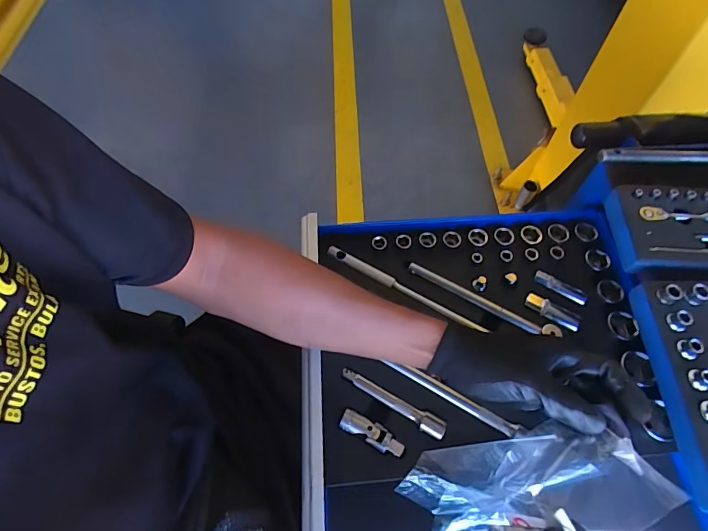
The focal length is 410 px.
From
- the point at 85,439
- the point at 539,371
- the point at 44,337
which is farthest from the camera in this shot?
the point at 539,371

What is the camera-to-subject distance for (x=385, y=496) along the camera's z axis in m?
0.432

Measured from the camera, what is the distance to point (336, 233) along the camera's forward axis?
1.810ft

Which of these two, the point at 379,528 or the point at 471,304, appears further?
the point at 471,304

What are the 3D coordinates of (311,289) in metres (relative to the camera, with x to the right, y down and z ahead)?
(-0.040, 0.023, 0.400)

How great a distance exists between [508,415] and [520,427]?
16 millimetres

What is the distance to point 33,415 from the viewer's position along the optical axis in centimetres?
22.9

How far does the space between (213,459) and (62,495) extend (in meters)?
0.170

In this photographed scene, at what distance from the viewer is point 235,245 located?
378mm

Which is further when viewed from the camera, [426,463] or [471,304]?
[471,304]

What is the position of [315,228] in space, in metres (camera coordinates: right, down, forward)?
(-0.049, -0.050, 0.536)

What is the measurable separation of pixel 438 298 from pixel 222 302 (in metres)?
0.259

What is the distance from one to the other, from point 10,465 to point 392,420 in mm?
318

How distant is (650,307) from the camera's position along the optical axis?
38.5 cm

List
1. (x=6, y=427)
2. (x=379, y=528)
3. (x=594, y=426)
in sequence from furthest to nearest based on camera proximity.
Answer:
(x=379, y=528) > (x=594, y=426) > (x=6, y=427)

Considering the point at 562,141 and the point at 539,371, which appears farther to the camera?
the point at 562,141

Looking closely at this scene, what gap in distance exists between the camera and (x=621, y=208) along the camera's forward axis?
443 millimetres

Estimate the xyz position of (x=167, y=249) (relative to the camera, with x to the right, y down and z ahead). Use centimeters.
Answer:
(-14.8, -1.4, 33.3)

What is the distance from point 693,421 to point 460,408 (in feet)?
0.670

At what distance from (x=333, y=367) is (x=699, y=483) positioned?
0.339 meters

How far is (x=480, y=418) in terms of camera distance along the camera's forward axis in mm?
446

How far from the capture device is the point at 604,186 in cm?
52.4

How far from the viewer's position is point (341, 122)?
192.6cm
